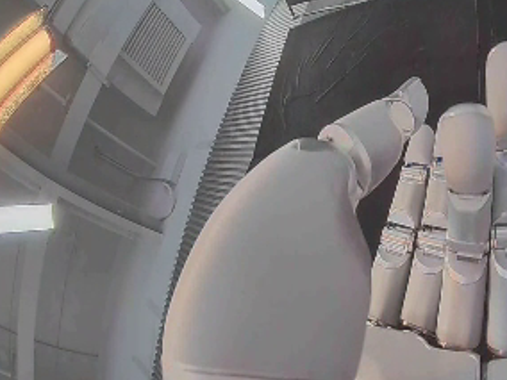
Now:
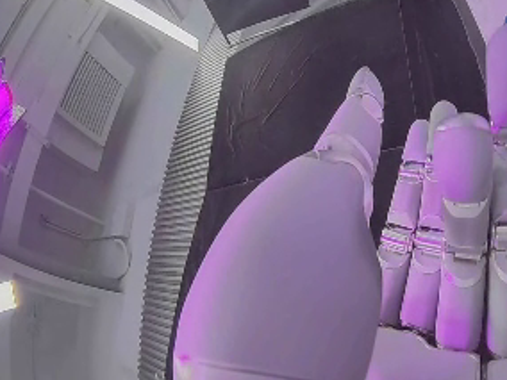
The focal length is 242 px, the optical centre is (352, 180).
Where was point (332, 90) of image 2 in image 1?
[393, 78]
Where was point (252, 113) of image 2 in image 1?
[308, 89]
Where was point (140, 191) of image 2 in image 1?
[192, 143]
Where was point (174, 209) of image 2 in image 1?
[221, 167]
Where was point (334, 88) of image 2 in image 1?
[395, 77]
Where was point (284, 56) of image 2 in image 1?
[348, 35]
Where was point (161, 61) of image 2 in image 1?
[227, 23]
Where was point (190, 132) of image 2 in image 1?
[246, 96]
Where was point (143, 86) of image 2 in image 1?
[207, 44]
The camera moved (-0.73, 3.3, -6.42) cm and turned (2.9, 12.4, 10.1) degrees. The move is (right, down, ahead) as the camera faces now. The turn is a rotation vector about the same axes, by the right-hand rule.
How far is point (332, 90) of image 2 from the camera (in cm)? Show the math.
Match in image 1: (393, 78)
Lens distortion: too large to triangulate
Depth by eye ≈ 106.0 cm
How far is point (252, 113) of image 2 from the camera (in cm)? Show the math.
Match in image 1: (308, 89)
Lens distortion: too large to triangulate
Depth by eye ≈ 119.5 cm
